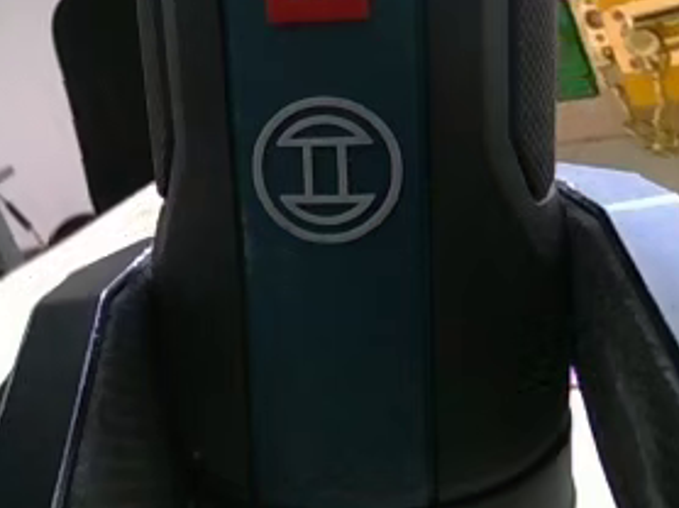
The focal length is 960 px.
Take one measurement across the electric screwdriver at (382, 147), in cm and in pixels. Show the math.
Actual size ≈ 3.2 cm
Edge pixels: (155, 152), (551, 144)
Size in pixels = √((551 - 155)² + (152 - 144)²) = 396 px
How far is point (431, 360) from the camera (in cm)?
7.6
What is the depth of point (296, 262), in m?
0.07
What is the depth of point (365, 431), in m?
0.08
